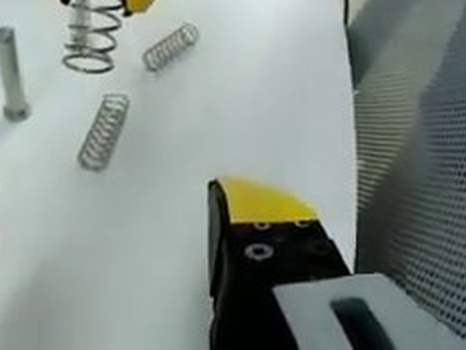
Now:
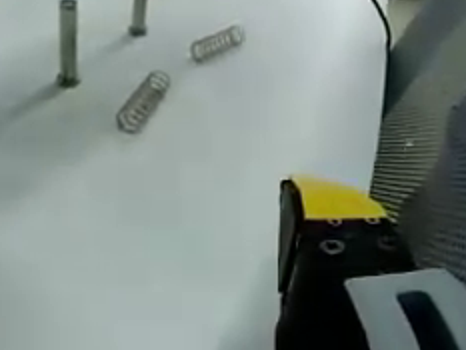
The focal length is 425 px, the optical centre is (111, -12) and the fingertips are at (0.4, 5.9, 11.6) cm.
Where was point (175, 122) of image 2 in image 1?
[141, 148]
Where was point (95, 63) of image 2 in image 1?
[42, 87]
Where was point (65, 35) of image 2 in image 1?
[5, 65]
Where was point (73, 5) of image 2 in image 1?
[10, 34]
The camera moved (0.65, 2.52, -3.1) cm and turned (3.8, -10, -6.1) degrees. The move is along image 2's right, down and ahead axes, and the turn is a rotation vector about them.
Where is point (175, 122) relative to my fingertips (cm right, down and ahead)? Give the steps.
In image 1: (141, 148)
Lens distortion: small
Without the rotation = (141, 148) rotated by (-3.8, 10, 6.1) degrees = (199, 192)
Disparity in y = 192 - 122 = 70 px
Pixels from centre = 192 - (-12) = 204 px
Depth = (focal length * move down - pixels from centre * move ahead) / disparity = (425 * 2.52 - 204 * (-3.1)) / 70 = (1071 - (-632.4)) / 70 = 1703.4 / 70 = 24.3 cm
Right of the camera ~ 3.8 cm
Down from the camera ~ 8.0 cm
From the fingertips = (right, down, depth) - fingertips = (3.8, 8.0, 24.3) - (0.4, 5.9, 11.6) = (3.4, 2.1, 12.7) cm
Between the fingers? no
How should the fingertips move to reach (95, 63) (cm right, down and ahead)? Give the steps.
In image 1: (42, 87)
Lens distortion: small
Without the rotation = (42, 87) rotated by (-3.8, 10, 6.1) degrees = (105, 111)
Disparity in y = 111 - 63 = 48 px
Pixels from centre = 111 - (-12) = 123 px
Depth = (focal length * move down - pixels from centre * move ahead) / disparity = (425 * 2.52 - 123 * (-3.1)) / 48 = (1071 - (-381.3)) / 48 = 1452.3 / 48 = 30.3 cm
Right of the camera = (x - centre x) * depth / focal length = (95 - 111) * 30.3 / 425 = -1.1 cm
Down from the camera = (y - centre y) * depth / focal length = (63 - (-12)) * 30.3 / 425 = 5.3 cm
From the fingertips = (right, down, depth) - fingertips = (-1.1, 5.3, 30.3) - (0.4, 5.9, 11.6) = (-1.5, -0.6, 18.7) cm
Between the fingers? no
